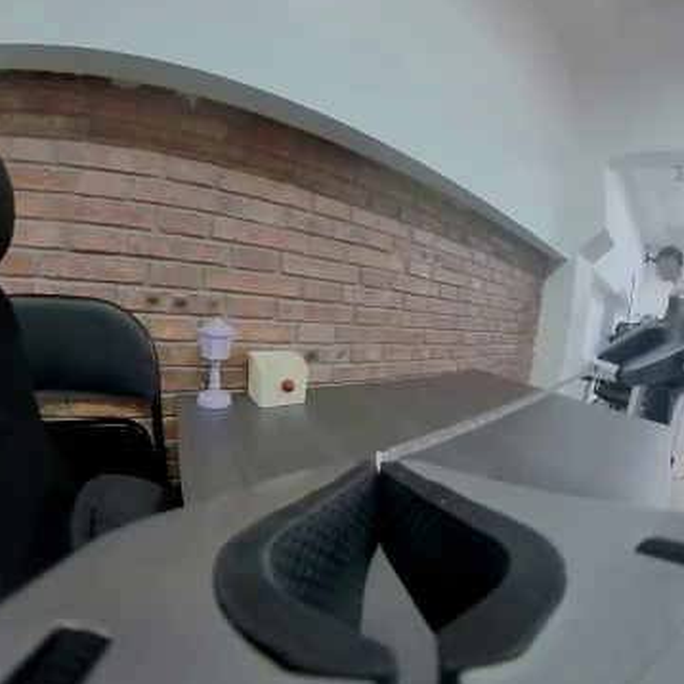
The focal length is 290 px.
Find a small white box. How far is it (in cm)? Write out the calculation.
Position in the image: (276, 375)
Opposite edges: (249, 379), (306, 379)
Size in the image = 306 - 249 = 57 px
Actual size ≈ 13.2 cm
Depth = focal length · actual size / size in the image = 290 · 13.2 / 57 = 67.2 cm
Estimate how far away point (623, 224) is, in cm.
274.5
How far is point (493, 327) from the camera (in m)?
1.375
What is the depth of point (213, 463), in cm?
37.7
